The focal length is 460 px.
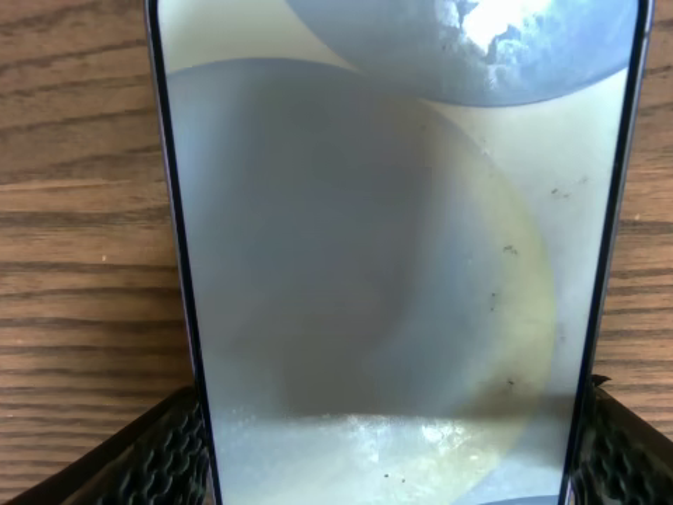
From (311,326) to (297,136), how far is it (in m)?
0.03

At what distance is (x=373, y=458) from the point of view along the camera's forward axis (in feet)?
0.30

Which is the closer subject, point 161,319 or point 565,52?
point 565,52

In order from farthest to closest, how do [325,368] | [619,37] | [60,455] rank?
[60,455] → [325,368] → [619,37]

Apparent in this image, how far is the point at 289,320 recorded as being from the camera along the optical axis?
0.277ft

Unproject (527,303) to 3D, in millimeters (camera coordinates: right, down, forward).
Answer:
(34, 9, 79)

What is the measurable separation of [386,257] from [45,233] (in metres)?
0.07

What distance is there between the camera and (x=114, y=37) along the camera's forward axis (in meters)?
0.08

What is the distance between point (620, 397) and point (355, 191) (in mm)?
74

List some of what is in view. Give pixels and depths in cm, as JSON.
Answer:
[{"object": "phone", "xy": [386, 240], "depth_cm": 7.8}]

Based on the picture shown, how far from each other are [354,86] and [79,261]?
0.07 metres

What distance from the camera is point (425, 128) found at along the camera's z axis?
72mm

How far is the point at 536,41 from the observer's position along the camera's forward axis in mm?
67

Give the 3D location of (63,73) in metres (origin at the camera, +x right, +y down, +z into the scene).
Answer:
(-0.048, -0.032, 0.084)

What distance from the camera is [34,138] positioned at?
0.09m

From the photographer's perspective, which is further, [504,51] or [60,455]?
[60,455]

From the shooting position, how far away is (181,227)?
0.269ft

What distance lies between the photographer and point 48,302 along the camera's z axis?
98 mm
